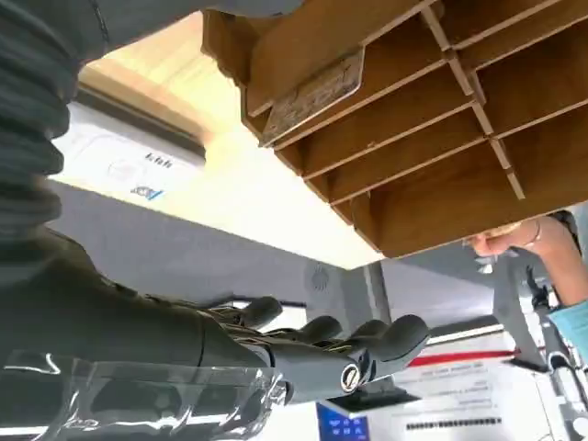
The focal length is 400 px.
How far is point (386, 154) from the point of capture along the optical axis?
0.23 meters

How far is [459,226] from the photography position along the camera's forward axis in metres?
0.24

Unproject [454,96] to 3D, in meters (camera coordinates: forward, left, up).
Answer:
(0.185, -0.077, 0.060)

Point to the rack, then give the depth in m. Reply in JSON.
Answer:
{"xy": [510, 119], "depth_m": 0.187}

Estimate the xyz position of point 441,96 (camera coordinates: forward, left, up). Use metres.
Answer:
(0.190, -0.073, 0.061)

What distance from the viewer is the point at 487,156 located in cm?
24.0

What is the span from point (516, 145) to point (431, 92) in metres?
0.08

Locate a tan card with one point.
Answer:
(311,97)

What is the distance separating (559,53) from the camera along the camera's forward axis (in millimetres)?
182

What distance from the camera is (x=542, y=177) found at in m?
0.21

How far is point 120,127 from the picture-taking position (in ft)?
0.96

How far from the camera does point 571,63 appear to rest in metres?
0.18

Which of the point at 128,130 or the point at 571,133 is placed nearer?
the point at 571,133

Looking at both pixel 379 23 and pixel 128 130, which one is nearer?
pixel 379 23

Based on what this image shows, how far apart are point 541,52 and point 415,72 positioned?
0.237 ft

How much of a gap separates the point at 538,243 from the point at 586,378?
1436 millimetres

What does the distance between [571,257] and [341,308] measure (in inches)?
38.21

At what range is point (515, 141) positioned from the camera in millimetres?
230
